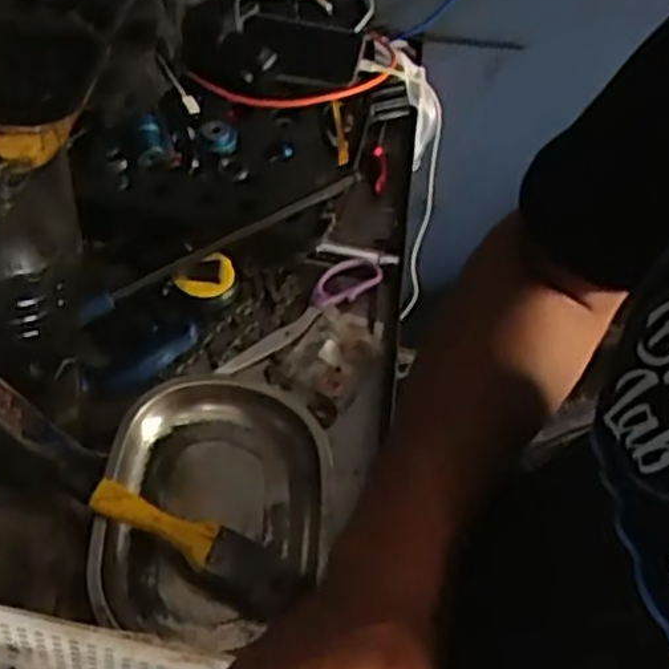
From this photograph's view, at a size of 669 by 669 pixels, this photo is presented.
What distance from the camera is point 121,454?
56.5 cm

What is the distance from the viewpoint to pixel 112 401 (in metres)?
0.60

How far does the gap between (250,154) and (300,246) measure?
108 millimetres

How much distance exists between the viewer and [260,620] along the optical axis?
53.4 centimetres

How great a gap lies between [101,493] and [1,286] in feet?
0.60

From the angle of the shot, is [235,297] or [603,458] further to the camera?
[235,297]

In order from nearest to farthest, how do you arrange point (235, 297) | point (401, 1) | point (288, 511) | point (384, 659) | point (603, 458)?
point (603, 458) → point (384, 659) → point (288, 511) → point (235, 297) → point (401, 1)

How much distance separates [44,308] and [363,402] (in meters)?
0.30

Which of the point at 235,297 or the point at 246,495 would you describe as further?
the point at 235,297

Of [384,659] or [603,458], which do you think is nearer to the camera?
[603,458]

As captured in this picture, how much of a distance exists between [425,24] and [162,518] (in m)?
0.63

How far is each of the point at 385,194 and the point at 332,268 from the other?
0.14 m

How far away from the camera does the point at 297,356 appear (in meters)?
0.67

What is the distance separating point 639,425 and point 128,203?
0.49 meters

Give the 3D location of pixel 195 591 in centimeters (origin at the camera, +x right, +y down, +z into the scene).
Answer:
(-9.3, 17.1, 53.7)

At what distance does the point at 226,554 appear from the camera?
530mm

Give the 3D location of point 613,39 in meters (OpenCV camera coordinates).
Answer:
(0.305, -0.332, 1.019)

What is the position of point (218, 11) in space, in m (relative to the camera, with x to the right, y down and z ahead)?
(-0.112, -0.303, 0.778)

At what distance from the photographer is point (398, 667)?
0.33m

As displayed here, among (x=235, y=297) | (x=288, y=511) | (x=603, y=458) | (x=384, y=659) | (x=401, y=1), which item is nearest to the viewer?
(x=603, y=458)

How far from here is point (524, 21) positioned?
968 mm

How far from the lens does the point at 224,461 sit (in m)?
0.61

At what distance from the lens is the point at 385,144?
2.836ft
